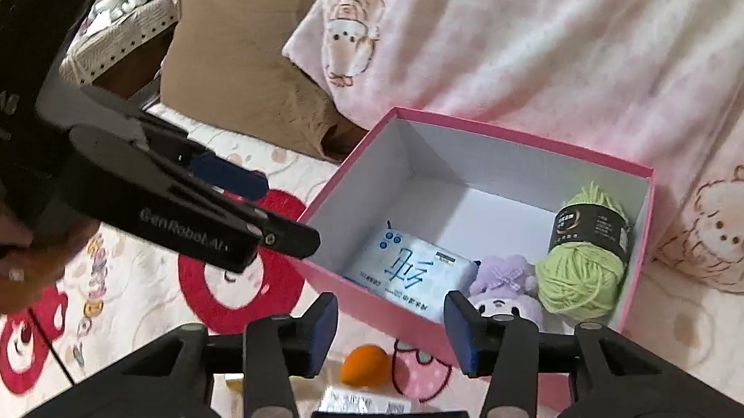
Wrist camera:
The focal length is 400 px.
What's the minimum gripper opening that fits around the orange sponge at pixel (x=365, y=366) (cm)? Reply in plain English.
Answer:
The orange sponge at pixel (x=365, y=366) is approximately 4.5 centimetres in width.
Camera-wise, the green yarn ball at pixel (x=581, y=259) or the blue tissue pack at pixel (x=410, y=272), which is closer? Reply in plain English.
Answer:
Of the green yarn ball at pixel (x=581, y=259) and the blue tissue pack at pixel (x=410, y=272), the lower depth value goes to the green yarn ball.
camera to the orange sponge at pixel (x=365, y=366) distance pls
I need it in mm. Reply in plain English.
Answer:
Along the camera's viewing axis, the orange sponge at pixel (x=365, y=366) is 329 millimetres out.
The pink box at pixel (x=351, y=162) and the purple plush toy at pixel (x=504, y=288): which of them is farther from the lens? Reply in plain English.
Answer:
In this photo, of the pink box at pixel (x=351, y=162) and the purple plush toy at pixel (x=504, y=288), the more distant one is the pink box.
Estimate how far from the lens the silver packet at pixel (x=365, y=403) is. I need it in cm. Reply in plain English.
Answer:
The estimated depth of the silver packet at pixel (x=365, y=403) from the camera is 31.0 centimetres.
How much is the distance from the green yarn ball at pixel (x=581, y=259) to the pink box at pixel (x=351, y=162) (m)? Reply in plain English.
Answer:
distance from the green yarn ball at pixel (x=581, y=259) to the pink box at pixel (x=351, y=162) is roughly 0.235 metres
